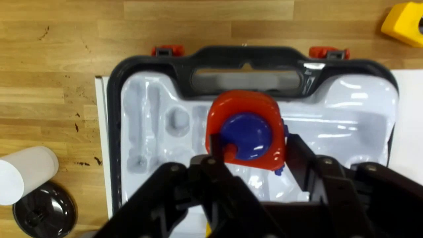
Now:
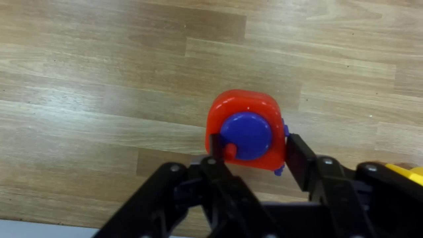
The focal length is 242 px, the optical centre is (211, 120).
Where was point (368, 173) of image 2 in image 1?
on the gripper
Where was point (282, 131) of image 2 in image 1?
on the gripper
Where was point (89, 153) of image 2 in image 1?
[206, 28]
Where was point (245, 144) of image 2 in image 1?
moved
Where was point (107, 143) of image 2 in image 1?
[217, 21]
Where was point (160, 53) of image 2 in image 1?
out of view
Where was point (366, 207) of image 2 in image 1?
on the gripper
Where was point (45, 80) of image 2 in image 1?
out of view
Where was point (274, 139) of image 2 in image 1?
moved
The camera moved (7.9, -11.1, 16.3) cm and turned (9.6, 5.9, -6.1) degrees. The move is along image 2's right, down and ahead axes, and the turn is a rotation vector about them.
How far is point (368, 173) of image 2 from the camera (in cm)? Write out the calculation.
Match in image 1: it moves with the camera, so can't triangulate
Depth by eye ≈ 11.4 cm
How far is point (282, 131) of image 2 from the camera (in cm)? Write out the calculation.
Match in image 1: it moves with the camera, so can't triangulate
Depth by eye ≈ 16.6 cm
